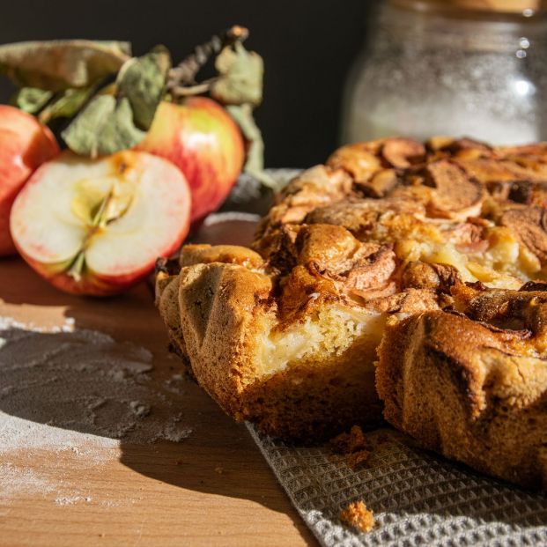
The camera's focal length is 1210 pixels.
Question: i need the depth for the green leaf seen at (253, 144)
Reply in plain English.
Answer: About 565 millimeters from the camera.

Question: i need the depth for the apple stem seen at (198, 60)
Reply in plain English.
Answer: About 546 millimeters from the camera.

Question: i need the depth for the cake crumb seen at (351, 446)
Reply in plain English.
Answer: About 392 millimeters from the camera.

